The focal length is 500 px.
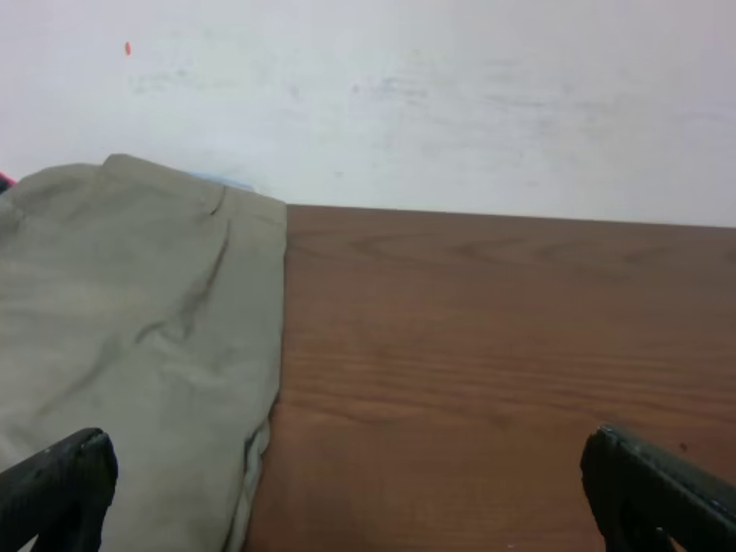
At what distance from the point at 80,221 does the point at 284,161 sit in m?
0.24

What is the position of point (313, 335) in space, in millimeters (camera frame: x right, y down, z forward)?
(-43, 47, 394)

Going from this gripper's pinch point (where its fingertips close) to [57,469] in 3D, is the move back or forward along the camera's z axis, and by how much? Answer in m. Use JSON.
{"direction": "back", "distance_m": 0.022}

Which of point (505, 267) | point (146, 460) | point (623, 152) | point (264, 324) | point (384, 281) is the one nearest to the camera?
point (146, 460)

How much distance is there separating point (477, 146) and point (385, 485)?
1.426 feet

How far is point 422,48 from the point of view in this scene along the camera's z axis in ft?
1.76

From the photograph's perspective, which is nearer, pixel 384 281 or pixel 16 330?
pixel 16 330

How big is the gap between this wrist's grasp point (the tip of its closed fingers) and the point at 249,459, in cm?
20.1

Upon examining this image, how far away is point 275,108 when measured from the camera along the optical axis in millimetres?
555

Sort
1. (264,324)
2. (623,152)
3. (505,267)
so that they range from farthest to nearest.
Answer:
(623,152)
(505,267)
(264,324)

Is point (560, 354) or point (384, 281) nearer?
point (560, 354)

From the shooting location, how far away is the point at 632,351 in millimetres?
419

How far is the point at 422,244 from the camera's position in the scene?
1.809 feet

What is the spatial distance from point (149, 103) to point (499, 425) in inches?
19.06

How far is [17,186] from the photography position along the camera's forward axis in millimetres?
449

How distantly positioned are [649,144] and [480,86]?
22.9cm

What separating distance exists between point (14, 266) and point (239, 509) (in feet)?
0.80

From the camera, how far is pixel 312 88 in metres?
0.55

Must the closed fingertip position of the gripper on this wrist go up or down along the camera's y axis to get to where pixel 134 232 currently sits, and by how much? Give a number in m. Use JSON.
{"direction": "up", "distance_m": 0.071}

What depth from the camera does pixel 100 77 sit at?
1.713 feet

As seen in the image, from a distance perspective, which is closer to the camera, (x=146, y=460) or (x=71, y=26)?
(x=146, y=460)

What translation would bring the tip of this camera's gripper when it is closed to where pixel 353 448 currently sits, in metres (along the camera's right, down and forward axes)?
(-0.005, 0.071, 0.208)

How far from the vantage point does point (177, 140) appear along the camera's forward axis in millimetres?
563

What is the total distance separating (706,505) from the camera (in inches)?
2.68

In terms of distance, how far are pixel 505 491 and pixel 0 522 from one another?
0.28m

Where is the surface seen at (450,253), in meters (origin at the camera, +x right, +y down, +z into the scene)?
(0.087, -0.024, 0.539)

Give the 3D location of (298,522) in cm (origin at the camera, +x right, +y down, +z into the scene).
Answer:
(-3.7, 12.9, 25.8)
